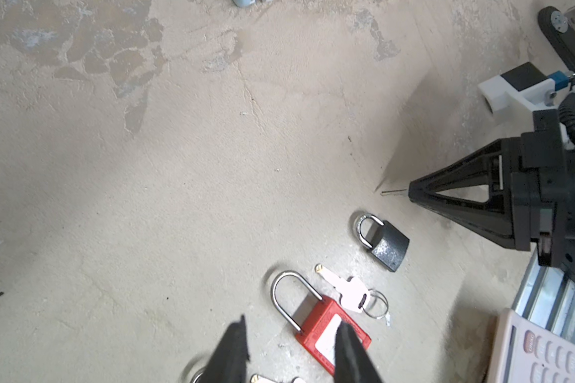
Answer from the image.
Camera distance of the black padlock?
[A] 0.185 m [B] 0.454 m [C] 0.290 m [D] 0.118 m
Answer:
C
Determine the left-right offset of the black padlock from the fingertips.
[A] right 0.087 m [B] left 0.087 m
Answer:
A
